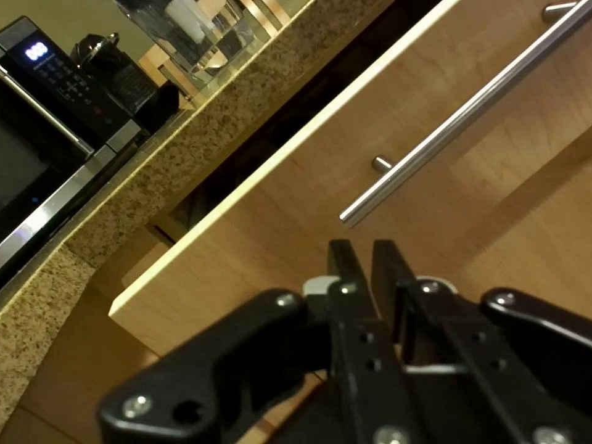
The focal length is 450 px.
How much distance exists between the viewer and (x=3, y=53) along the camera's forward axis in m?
0.74

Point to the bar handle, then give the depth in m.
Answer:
(471, 114), 0.247 m

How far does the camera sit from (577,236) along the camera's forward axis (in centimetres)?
53.1

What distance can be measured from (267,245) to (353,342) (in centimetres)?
18.3

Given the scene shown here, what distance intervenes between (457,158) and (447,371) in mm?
206

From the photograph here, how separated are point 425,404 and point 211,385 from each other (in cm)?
4.2

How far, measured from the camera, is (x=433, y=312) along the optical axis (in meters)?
0.12

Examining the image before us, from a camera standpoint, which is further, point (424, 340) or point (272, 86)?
point (272, 86)

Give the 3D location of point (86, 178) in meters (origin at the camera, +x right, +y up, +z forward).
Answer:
(-0.374, 0.077, 0.793)

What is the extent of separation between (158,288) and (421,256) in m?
0.17

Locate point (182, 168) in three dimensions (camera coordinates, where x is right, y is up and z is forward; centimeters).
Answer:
(-9.9, 4.7, 39.3)

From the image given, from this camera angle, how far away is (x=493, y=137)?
278 mm

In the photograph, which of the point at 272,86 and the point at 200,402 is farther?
the point at 272,86

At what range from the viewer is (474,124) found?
0.889 ft

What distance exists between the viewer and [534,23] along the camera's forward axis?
263mm

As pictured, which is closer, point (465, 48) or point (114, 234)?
point (465, 48)

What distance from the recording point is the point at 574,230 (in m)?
0.53

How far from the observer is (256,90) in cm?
38.3
